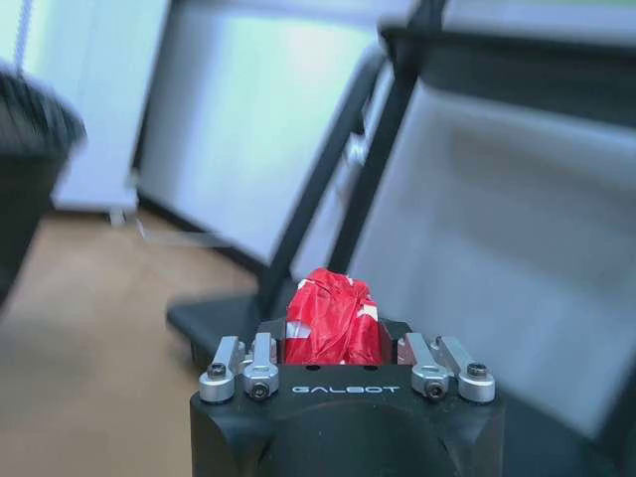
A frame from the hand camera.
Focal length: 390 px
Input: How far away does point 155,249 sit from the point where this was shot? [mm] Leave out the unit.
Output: 1097
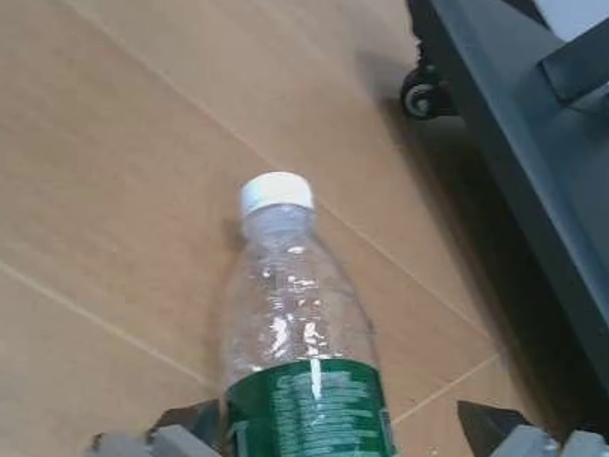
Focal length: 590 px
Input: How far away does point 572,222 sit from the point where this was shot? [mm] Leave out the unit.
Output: 364
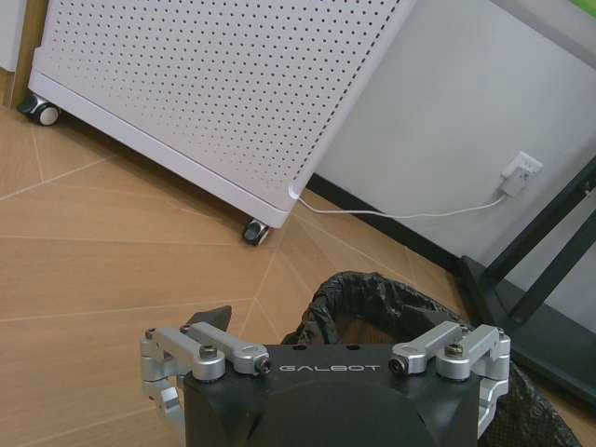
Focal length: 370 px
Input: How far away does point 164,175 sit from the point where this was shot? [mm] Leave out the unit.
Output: 812
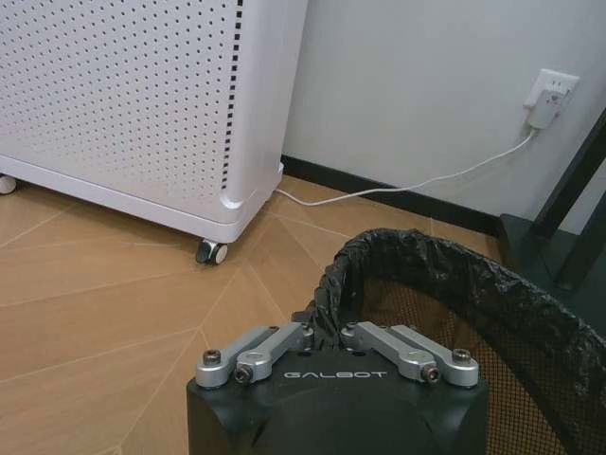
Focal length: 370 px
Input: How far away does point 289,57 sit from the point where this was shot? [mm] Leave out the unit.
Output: 698
